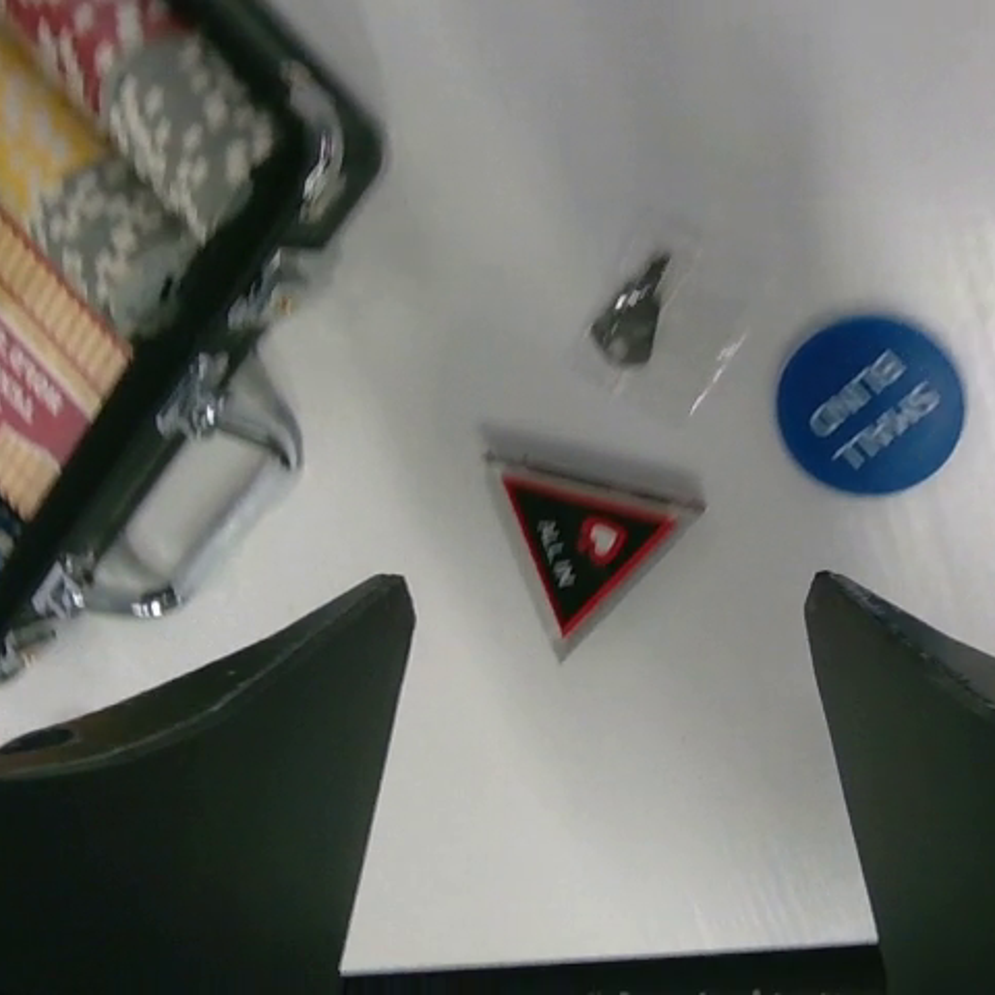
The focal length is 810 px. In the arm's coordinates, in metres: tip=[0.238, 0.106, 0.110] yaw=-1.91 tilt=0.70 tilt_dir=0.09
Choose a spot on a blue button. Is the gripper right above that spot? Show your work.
Blue button: at (873, 409)
Going straight down, the gripper lands at: (718, 480)
Error right in the picture ≈ 0.042 m
Error up in the picture ≈ 0.023 m
Picture right, in the arm's axes = (cos(yaw), sin(yaw)) = (cos(-1.91), sin(-1.91)) = (-0.333, -0.943)
Picture up, in the arm's axes = (-sin(yaw), cos(yaw)) = (0.943, -0.333)
Move = error right · picture right + error up · picture up = 0.042 · (-0.333, -0.943) + 0.023 · (0.943, -0.333) = (0.008, -0.047) m
Goal = tip + move = (0.238, 0.106) + (0.008, -0.047) = (0.246, 0.059) m
Length of the move = √(0.008² + (-0.047)²) = 0.048 m
Lined up (within 0.02 m)? 0.048 ≥ 0.02, so no
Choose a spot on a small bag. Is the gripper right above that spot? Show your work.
Small bag: at (139, 212)
Going straight down, the gripper lands at: (718, 480)
Error right in the picture ≈ -0.154 m
Error up in the picture ≈ 0.077 m
Picture right, in the arm's axes = (cos(yaw), sin(yaw)) = (cos(-1.91), sin(-1.91)) = (-0.333, -0.943)
Picture up, in the arm's axes = (-sin(yaw), cos(yaw)) = (0.943, -0.333)
Move = error right · picture right + error up · picture up = -0.154 · (-0.333, -0.943) + 0.077 · (0.943, -0.333) = (0.124, 0.120) m
Goal = tip + move = (0.238, 0.106) + (0.124, 0.120) = (0.362, 0.226) m
Length of the move = √(0.124² + 0.120²) = 0.173 m
Lined up (within 0.02 m)? 0.173 ≥ 0.02, so no
